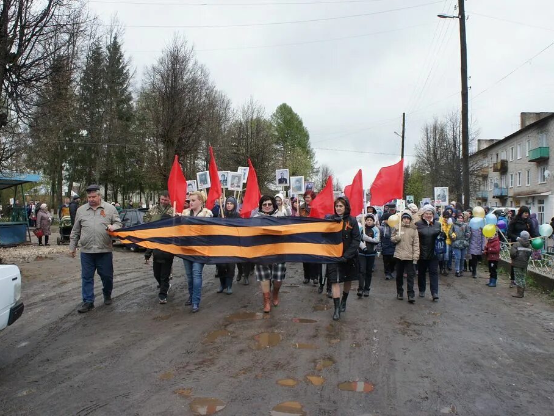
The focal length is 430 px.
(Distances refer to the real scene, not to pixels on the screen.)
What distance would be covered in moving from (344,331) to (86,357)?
3325 mm

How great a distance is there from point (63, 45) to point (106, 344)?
8.43m

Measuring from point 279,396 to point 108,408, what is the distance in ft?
4.94

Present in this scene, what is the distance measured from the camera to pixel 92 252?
7018mm

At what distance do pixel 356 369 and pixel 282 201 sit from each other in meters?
6.79

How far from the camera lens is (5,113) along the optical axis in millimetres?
10731

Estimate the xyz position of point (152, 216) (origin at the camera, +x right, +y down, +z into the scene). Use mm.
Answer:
(-2458, 169, 8540)

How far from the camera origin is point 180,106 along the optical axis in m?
25.2

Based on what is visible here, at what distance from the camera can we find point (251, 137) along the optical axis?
105 ft

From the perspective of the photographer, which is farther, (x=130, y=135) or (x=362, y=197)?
(x=130, y=135)

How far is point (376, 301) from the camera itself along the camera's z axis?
8.16 m

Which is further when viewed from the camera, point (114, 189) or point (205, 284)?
point (114, 189)

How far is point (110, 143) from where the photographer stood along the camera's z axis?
3827cm

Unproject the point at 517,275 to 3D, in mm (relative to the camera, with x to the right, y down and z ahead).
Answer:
(5171, 1442, 9191)

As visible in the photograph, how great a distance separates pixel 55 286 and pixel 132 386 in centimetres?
614

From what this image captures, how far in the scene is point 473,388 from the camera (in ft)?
13.9

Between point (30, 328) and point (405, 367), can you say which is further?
point (30, 328)

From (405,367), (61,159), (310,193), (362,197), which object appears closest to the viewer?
(405,367)

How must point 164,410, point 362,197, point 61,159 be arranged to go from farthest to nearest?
point 61,159
point 362,197
point 164,410

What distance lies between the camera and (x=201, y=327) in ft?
20.3

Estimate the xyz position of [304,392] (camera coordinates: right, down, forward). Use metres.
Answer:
(0.26, 1.74, 4.06)

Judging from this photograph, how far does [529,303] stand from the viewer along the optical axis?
8.59 m

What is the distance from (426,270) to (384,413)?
5436 mm
